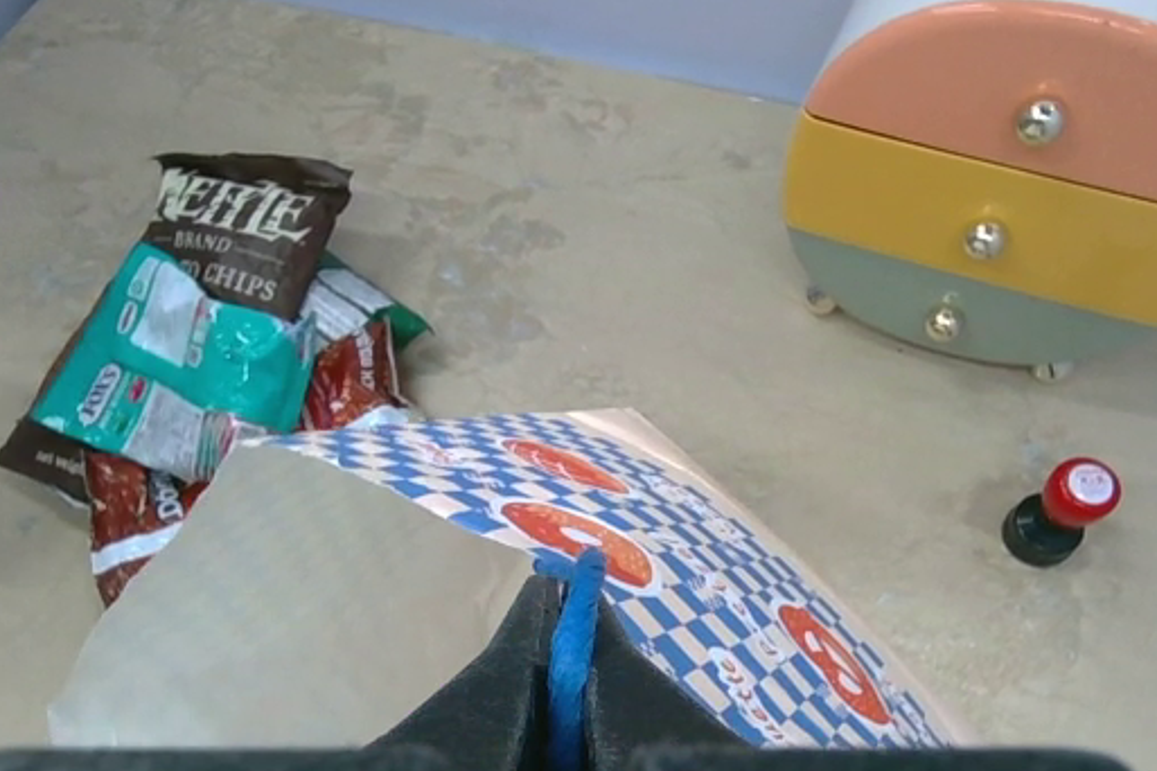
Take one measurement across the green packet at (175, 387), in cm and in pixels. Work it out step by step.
Actual size: about 11.6 cm
Edges: (143, 466), (212, 299)
Apparent size = sqrt((212 - 143)^2 + (466 - 299)^2) = 181 px
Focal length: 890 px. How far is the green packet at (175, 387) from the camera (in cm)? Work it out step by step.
Distance = focal length * actual size / apparent size = 890 * 11.6 / 181 = 57.0 cm
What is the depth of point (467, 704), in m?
0.09
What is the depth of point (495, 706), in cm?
8.9
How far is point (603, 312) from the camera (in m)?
0.63
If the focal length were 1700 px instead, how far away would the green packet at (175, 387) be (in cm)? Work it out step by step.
Distance = focal length * actual size / apparent size = 1700 * 11.6 / 181 = 109.0 cm
